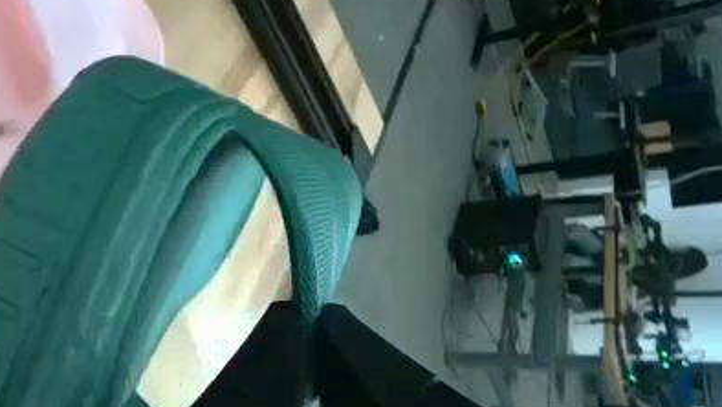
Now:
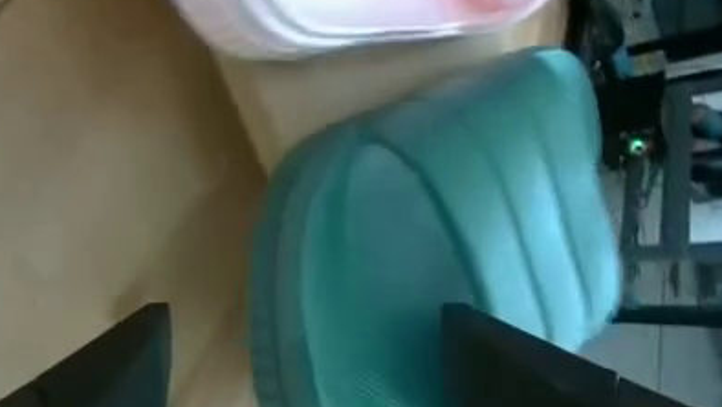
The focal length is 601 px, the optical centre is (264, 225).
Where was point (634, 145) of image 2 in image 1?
[513, 259]
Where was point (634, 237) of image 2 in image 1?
[513, 345]
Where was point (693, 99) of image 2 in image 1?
[566, 221]
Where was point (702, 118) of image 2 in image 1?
[579, 236]
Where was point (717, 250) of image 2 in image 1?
[580, 362]
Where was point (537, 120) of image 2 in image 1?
out of view
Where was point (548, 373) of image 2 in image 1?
on the gripper
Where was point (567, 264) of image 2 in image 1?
out of view
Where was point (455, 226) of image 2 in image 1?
out of view
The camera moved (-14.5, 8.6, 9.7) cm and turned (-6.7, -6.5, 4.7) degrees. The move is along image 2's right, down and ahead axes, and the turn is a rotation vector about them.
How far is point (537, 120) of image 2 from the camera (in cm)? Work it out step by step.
Same point in image 1: out of view, so can't triangulate
Depth ≈ 17.9 cm
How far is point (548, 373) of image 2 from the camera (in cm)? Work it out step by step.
Same point in image 1: it moves with the camera, so can't triangulate
Depth ≈ 7.9 cm
